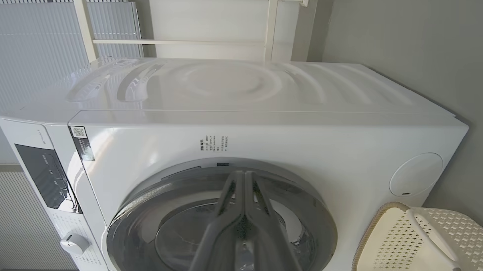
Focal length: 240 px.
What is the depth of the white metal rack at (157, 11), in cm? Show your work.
Actual size ≈ 79.3 cm
Opposite edges: (76, 11), (276, 11)
Size in the image = 276 - 76 = 200 px
Distance from the camera = focal length × actual size / size in the image = 240 × 79.3 / 200 = 95.2 cm
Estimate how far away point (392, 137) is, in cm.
39.5
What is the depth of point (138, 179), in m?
0.423
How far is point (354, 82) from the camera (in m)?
0.547
